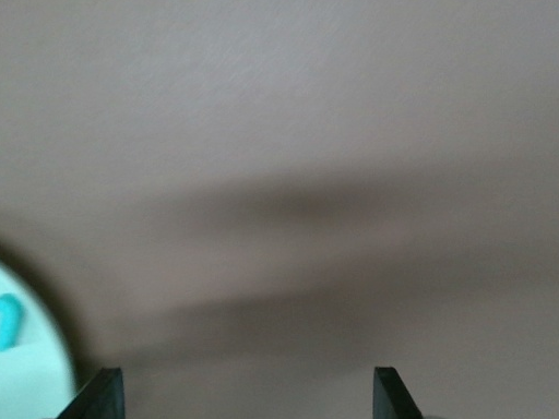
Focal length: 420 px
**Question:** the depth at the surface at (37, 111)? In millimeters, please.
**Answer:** 226

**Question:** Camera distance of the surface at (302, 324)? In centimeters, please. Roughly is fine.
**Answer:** 25

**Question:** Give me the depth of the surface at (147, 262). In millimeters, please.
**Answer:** 242

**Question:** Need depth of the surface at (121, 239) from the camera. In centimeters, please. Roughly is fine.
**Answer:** 24

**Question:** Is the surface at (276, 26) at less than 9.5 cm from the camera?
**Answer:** no

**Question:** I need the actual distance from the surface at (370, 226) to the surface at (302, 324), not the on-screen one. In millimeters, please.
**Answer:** 71

